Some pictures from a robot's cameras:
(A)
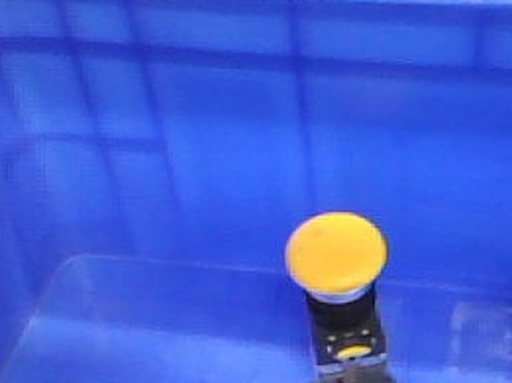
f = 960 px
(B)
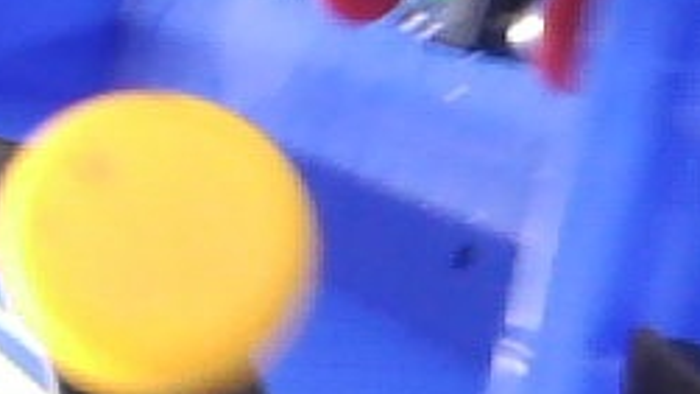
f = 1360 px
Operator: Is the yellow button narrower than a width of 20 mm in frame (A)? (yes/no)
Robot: No
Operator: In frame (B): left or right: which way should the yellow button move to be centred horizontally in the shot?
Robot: Right
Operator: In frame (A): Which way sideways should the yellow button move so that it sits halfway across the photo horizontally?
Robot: Left
